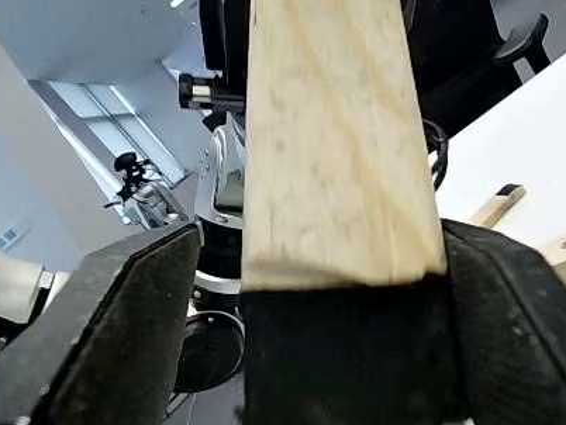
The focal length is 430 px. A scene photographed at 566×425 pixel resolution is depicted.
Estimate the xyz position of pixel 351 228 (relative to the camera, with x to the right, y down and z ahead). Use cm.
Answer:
(1.3, 0.3, 8.2)

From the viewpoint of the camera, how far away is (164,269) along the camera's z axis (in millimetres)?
85

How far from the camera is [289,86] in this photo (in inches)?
3.71

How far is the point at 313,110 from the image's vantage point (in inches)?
3.62

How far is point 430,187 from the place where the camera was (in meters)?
0.084

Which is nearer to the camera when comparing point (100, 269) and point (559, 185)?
point (100, 269)

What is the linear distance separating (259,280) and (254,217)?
0.012 metres

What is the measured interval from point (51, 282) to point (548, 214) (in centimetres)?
41.1

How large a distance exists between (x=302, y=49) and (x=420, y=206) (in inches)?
1.79

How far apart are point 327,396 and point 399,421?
1.4 cm

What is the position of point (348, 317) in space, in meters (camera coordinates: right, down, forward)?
(0.012, 0.020, 0.080)

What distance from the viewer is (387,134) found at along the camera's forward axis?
8.9 centimetres

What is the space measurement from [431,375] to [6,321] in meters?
0.289

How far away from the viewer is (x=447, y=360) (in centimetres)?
7.7

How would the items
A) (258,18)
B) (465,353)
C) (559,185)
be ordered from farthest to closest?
(559,185) > (258,18) > (465,353)

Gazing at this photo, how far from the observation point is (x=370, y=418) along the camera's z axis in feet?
0.255

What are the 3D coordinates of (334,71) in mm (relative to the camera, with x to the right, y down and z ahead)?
(12, -32, 96)

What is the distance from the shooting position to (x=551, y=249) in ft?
1.003

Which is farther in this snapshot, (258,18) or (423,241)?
(258,18)

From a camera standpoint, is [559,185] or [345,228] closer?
[345,228]

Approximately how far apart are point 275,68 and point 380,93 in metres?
0.024

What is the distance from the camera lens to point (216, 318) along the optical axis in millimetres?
297

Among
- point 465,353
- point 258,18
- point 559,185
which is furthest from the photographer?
point 559,185
